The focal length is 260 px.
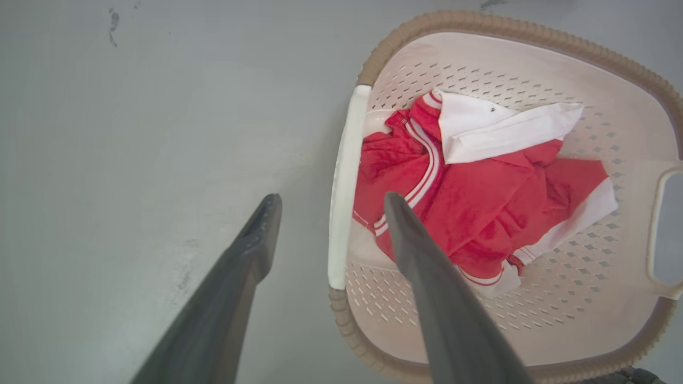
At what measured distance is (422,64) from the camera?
214mm

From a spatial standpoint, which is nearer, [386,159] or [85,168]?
[85,168]

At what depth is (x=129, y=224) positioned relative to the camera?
217 mm

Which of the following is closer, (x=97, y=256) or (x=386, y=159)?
(x=97, y=256)

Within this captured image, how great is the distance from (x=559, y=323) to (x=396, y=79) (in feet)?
0.960

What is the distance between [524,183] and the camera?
0.929 feet

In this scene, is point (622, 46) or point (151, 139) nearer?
point (151, 139)

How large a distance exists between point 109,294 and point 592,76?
1.422 ft

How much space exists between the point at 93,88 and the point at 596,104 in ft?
1.463

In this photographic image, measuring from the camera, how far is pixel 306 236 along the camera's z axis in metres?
0.239

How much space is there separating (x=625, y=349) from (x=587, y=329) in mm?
31

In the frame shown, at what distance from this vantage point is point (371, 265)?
12.31 inches

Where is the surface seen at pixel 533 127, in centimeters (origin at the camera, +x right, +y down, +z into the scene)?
(21.0, -6.1, 28.1)

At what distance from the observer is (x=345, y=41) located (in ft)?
1.065

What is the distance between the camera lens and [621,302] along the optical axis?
23.7 cm

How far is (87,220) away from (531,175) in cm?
43.2

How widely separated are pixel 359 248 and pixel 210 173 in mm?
182

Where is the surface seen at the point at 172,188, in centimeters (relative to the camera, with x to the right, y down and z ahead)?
(-14.4, 0.4, 22.0)

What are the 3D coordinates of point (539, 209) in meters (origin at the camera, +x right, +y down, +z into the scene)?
(0.217, 0.028, 0.281)

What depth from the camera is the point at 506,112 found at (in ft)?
0.931

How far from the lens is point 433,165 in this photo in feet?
0.965
